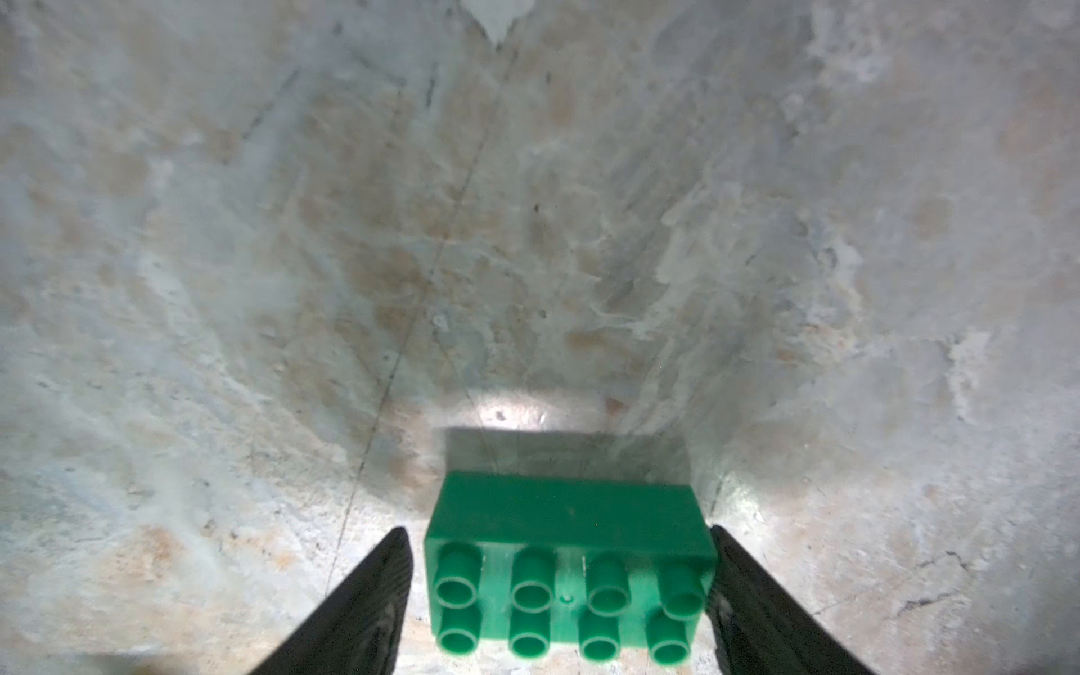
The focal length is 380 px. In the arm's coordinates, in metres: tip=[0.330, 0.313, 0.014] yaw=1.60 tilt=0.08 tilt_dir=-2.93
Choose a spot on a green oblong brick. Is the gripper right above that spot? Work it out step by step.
Green oblong brick: pixel (566, 584)
Spot straight below the gripper: (552, 549)
Offset right in the image ~ 0.003 m
Offset up in the image ~ 0.003 m
Image right, in the arm's axes = (cos(yaw), sin(yaw)) = (cos(1.60), sin(1.60)) = (-0.029, 1.000)
Image up, in the arm's axes = (-sin(yaw), cos(yaw)) = (-1.000, -0.029)
Move = offset right * image right + offset up * image up = 0.003 * (-0.029, 1.000) + 0.003 * (-1.000, -0.029) = (-0.003, 0.003) m
Target = tip + move = (0.330, 0.313) + (-0.003, 0.003) = (0.327, 0.316) m
Length of the move = sqrt((-0.003)**2 + 0.003**2) = 0.004 m
Lined up (within 0.02 m)? 0.004 < 0.02, so yes
